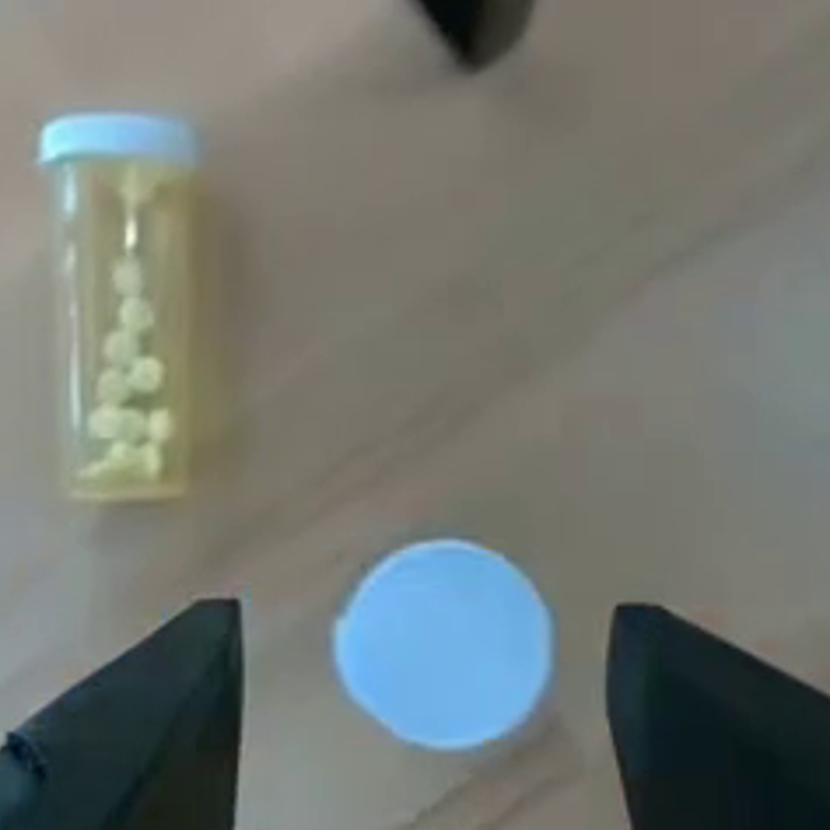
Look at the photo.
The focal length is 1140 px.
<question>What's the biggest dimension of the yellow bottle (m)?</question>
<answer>0.068 m</answer>
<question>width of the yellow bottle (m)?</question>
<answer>0.024 m</answer>
